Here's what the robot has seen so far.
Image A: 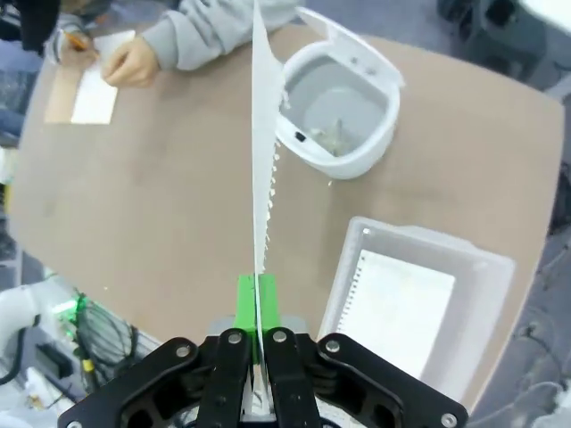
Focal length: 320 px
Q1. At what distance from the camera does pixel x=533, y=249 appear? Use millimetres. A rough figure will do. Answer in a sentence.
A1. It's about 375 millimeters away.

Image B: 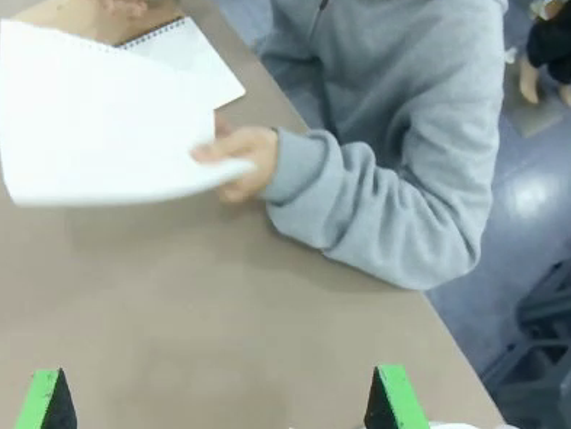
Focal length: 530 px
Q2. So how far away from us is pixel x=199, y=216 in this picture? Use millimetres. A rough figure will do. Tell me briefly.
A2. Depth: 575 millimeters.

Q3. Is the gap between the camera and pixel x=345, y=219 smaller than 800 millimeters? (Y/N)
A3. Y.

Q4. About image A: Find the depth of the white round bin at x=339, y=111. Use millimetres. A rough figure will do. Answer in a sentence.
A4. It's roughly 441 millimeters from the lens.

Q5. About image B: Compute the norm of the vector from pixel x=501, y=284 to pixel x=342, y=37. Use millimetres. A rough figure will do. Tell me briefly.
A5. About 1277 millimeters.

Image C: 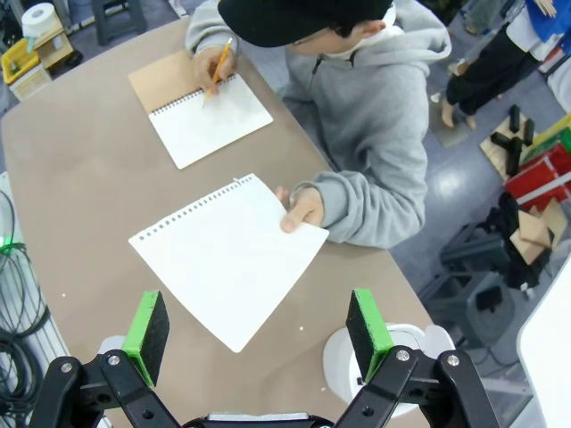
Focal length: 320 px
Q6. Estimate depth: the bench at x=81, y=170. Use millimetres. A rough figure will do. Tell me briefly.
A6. Maybe 537 millimeters.

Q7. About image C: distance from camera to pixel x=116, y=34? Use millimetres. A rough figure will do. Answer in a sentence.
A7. I'd estimate 1598 millimeters.

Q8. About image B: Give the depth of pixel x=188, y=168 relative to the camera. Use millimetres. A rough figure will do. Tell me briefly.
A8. Somewhere near 439 millimeters.

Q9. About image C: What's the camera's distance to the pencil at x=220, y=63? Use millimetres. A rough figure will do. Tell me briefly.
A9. 562 millimeters, roughly.

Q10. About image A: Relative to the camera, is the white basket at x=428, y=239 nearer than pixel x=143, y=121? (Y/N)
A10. Y.

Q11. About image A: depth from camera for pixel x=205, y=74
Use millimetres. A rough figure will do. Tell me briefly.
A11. Roughly 507 millimeters from the viewpoint.

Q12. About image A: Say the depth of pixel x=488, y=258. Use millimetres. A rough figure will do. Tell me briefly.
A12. 341 millimeters or so.

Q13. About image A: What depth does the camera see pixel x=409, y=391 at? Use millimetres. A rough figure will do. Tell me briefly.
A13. 78 millimeters or so.

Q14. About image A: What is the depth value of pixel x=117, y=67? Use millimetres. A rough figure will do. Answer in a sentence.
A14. It's roughly 389 millimeters from the lens.

